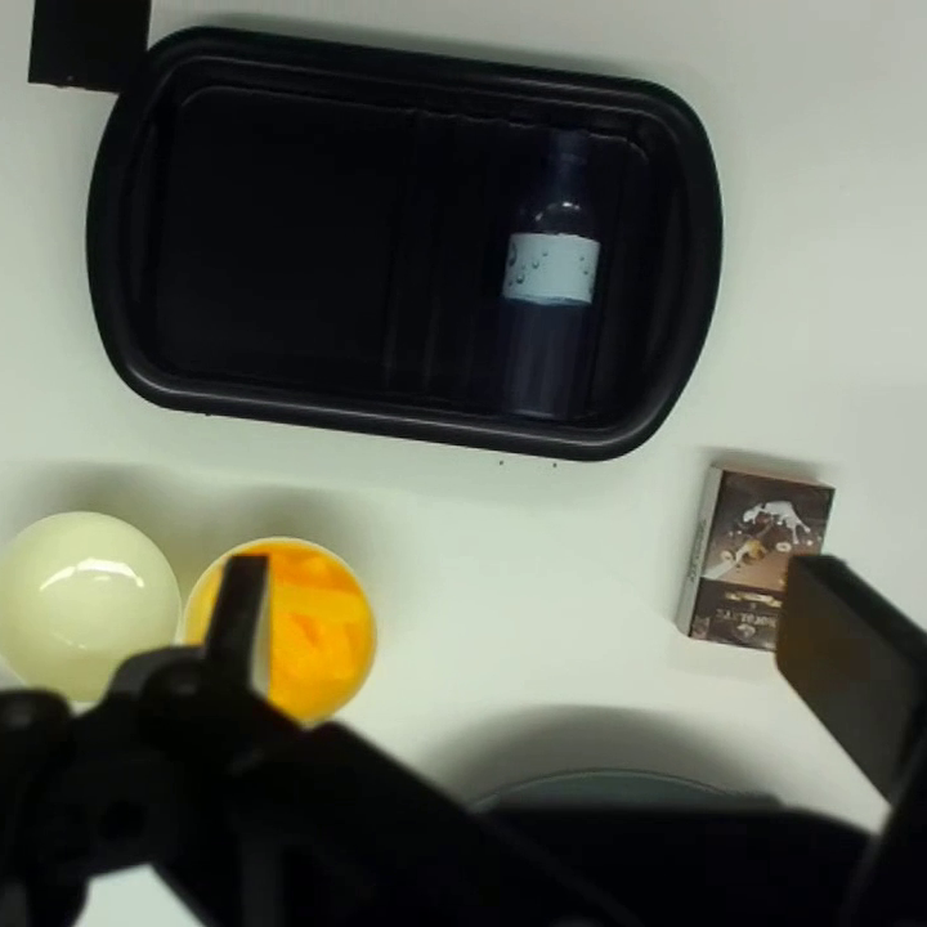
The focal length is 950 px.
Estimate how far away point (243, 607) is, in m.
0.137
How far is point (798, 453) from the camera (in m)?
0.421
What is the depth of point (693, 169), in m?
0.378
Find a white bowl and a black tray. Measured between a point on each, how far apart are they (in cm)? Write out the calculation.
White bowl: at (85, 590), depth ~ 42.0 cm
Black tray: at (314, 165), depth ~ 40.6 cm
Difference in the image plane ~ 21.1 cm
Depth difference = 42.0 - 40.6 = 1.4 cm
Distance = sqrt(difference in the image plane**2 + depth difference**2) = sqrt(21.1**2 + 1.4**2) = 21.1 cm
